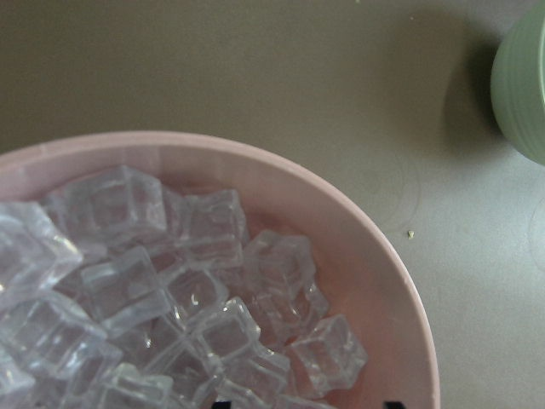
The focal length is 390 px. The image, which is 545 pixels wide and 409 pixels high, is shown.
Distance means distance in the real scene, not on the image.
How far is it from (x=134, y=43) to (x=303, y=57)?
9.6cm

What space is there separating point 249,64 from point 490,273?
248 millimetres

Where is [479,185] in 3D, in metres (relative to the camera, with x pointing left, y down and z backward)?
(-0.160, -0.014, -0.305)

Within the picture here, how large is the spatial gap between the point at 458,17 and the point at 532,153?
0.372 ft

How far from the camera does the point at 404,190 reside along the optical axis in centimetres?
27.2

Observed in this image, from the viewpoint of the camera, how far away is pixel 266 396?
0.563 feet

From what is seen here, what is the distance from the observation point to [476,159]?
30.3 centimetres

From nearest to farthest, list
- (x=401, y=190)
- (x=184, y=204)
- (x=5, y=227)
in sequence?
(x=5, y=227) → (x=184, y=204) → (x=401, y=190)

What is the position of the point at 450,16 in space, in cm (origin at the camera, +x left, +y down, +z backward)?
(-12.9, -13.6, -28.7)

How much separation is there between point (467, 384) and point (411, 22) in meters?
0.273

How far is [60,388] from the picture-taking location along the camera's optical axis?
134 mm

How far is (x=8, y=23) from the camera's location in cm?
17.0

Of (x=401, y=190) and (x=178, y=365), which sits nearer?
(x=178, y=365)

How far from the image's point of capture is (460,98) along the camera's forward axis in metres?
0.293

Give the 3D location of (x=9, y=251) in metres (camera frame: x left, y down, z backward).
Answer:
(0.072, 0.013, -0.107)

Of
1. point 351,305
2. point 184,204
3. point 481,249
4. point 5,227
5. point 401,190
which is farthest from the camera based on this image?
point 481,249

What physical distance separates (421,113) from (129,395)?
0.805 feet

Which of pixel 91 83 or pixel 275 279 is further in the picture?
pixel 91 83

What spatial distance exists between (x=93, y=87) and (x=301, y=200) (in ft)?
0.387

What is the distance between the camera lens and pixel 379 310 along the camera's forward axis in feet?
0.518

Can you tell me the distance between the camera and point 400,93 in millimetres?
268

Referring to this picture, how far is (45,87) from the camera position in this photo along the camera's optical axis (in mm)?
177

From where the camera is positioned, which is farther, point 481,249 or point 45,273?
point 481,249
